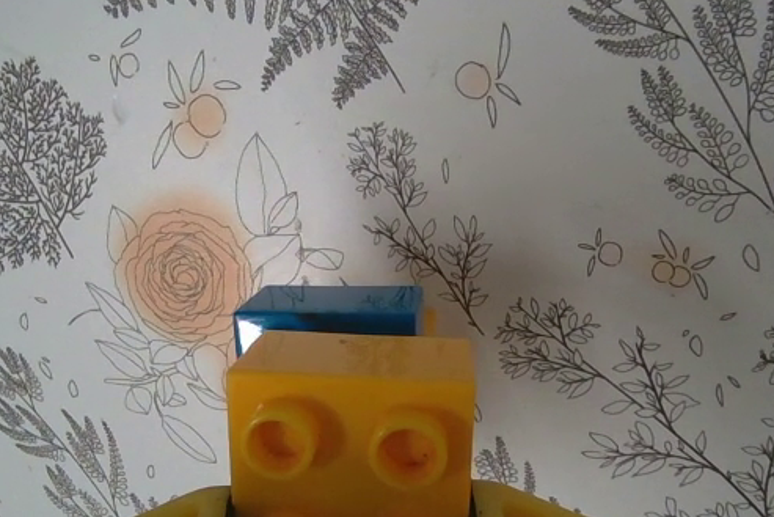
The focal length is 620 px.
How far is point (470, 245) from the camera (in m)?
0.152
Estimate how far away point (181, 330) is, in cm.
17.4
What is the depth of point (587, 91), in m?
0.138
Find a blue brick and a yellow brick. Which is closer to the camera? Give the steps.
Blue brick: pixel (328, 308), depth ≈ 10.8 cm
Yellow brick: pixel (350, 450), depth ≈ 7.9 cm
Comparison: 7.9 < 10.8
Answer: yellow brick
